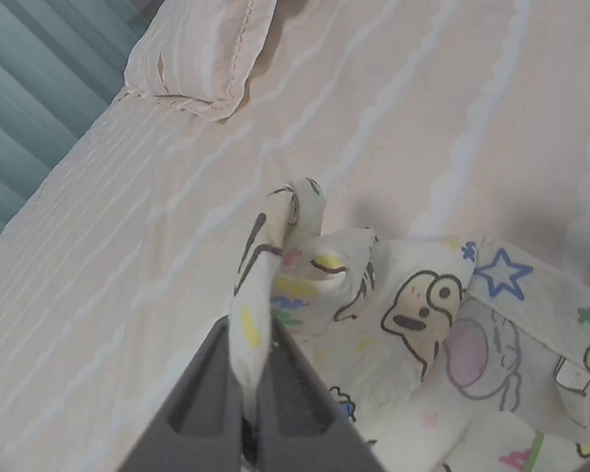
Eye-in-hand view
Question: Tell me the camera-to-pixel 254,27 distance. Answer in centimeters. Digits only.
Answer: 35.2

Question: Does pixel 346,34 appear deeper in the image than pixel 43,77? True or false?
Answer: False.

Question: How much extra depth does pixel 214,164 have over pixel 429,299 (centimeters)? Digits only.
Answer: 16.6

